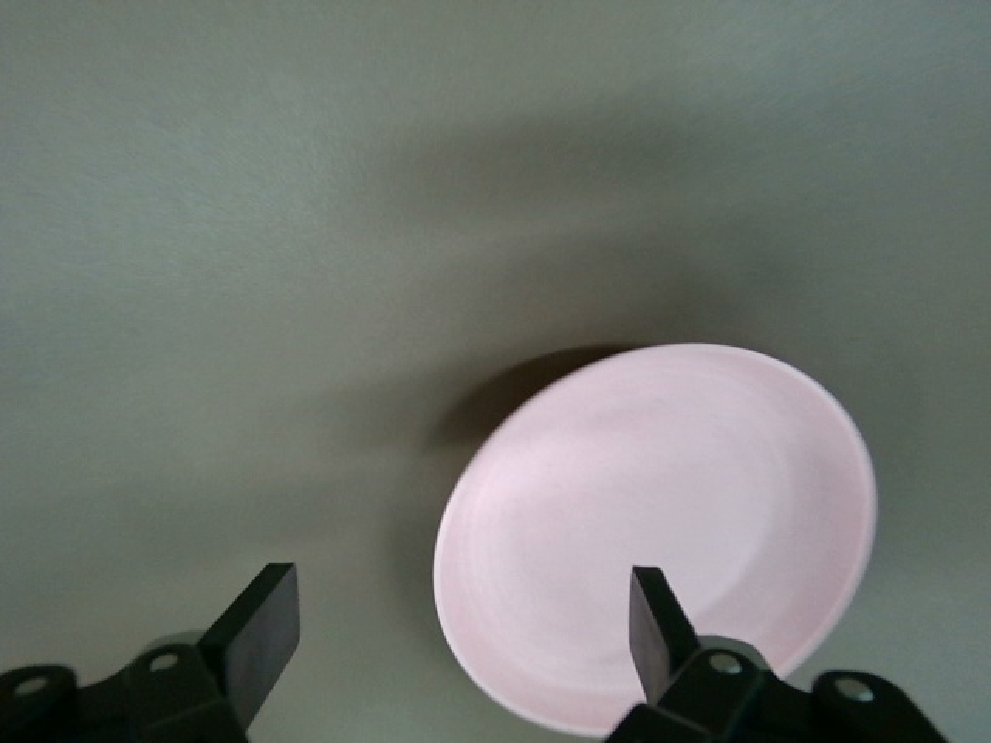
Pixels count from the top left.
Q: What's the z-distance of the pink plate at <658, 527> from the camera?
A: around 286 millimetres
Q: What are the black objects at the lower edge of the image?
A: The gripper's fingers.
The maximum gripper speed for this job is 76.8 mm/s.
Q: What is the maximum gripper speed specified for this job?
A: 76.8 mm/s
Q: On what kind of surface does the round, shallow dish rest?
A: The dish rests on a plain grey-green surface.
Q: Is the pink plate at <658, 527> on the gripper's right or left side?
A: right
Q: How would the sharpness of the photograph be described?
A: Soft and slightly blurry.
